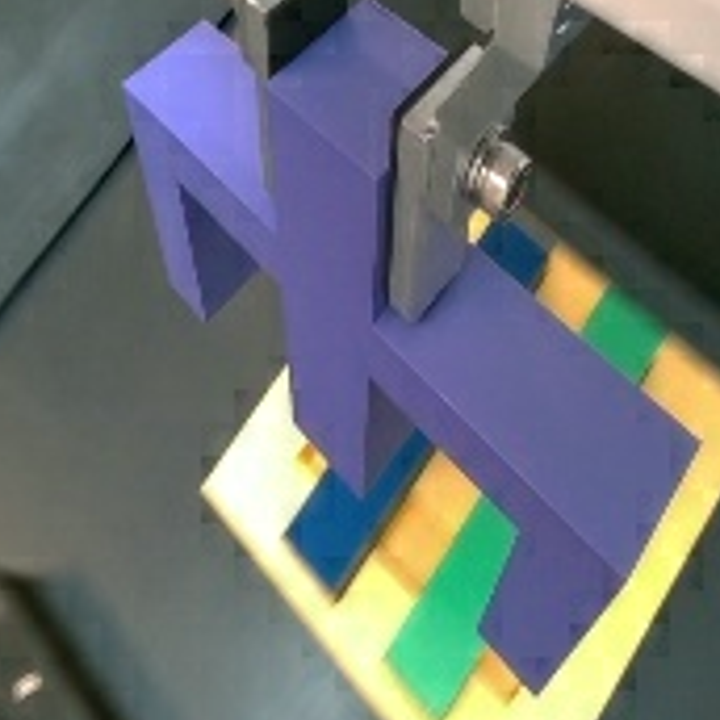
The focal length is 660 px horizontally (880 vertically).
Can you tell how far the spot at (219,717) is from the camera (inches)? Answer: 16.3 inches.
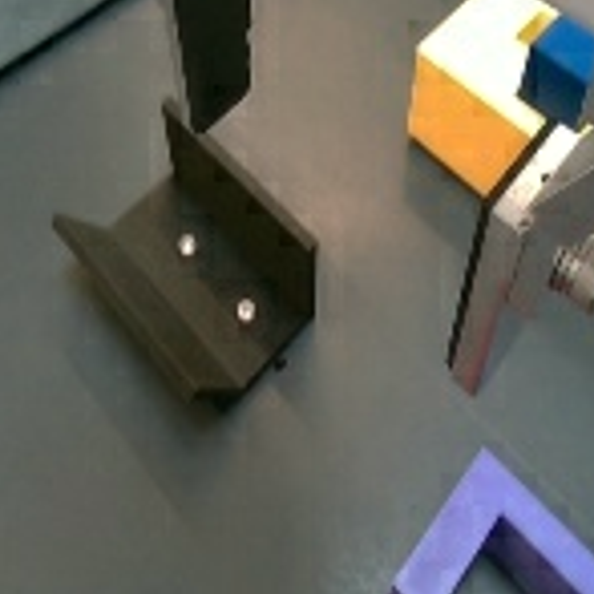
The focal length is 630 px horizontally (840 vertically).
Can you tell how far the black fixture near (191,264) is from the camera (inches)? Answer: 14.6 inches.
